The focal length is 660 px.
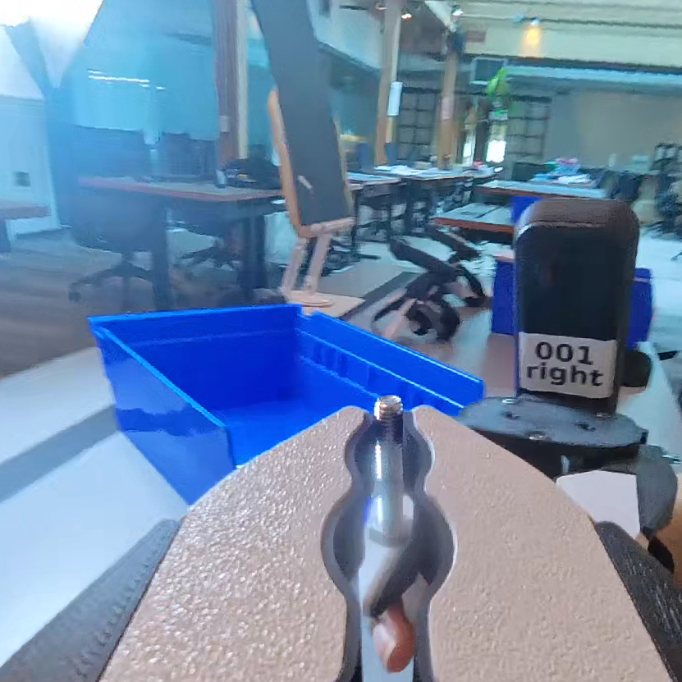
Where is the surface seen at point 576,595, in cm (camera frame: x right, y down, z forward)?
(3.0, 3.2, 7.7)

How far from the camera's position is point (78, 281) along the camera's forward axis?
4.430 m

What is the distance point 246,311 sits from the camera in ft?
2.270

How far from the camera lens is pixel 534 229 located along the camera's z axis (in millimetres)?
251

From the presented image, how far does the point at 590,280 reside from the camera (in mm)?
251

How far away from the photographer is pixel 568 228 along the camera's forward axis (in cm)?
24.5

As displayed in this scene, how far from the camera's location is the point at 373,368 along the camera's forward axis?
616 millimetres

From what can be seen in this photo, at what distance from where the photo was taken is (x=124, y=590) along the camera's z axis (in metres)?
0.081

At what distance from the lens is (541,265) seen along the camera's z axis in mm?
257

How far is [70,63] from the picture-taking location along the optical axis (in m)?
0.660
